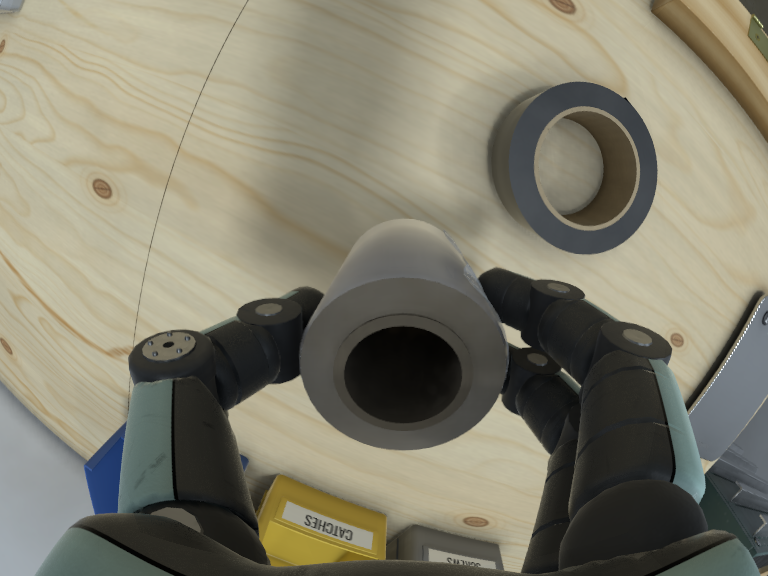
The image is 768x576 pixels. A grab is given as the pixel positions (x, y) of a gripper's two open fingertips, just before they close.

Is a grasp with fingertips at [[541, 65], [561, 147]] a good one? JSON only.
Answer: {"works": true}

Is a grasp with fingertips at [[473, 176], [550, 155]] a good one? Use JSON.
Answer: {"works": true}

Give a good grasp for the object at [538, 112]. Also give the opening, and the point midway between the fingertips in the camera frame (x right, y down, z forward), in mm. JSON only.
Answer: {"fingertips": [[569, 75], [571, 134]], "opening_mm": 44, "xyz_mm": [132, -130, 210]}

